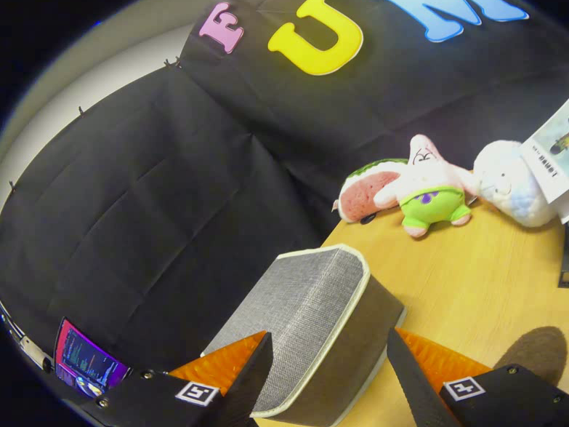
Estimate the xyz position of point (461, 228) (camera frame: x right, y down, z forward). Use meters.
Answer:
(0.316, 0.024, 0.343)

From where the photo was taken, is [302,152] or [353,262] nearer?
[353,262]

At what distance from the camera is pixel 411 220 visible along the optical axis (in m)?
0.40

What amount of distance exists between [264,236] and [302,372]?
34.22 inches

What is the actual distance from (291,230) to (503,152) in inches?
36.94

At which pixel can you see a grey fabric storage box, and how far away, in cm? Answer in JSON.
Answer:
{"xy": [304, 316], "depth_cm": 22.3}

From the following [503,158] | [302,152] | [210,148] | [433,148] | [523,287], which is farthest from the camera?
[210,148]

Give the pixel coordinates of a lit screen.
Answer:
[86, 364]

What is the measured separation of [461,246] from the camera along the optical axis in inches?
12.23

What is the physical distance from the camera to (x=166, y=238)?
890mm

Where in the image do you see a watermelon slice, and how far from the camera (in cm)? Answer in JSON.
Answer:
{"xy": [365, 193], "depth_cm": 56.6}

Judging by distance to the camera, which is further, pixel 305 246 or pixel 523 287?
pixel 305 246

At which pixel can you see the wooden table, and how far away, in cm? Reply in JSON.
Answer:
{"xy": [485, 294], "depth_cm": 20.9}

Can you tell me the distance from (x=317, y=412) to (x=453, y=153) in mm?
692

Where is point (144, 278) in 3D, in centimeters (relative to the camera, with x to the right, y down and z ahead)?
(-58.1, 27.1, 80.9)

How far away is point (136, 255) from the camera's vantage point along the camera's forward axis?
0.82 meters

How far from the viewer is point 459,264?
0.29 m

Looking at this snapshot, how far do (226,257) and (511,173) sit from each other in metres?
0.97

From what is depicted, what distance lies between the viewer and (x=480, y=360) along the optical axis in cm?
14.2

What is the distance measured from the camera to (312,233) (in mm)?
1144

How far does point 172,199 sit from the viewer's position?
36.84 inches
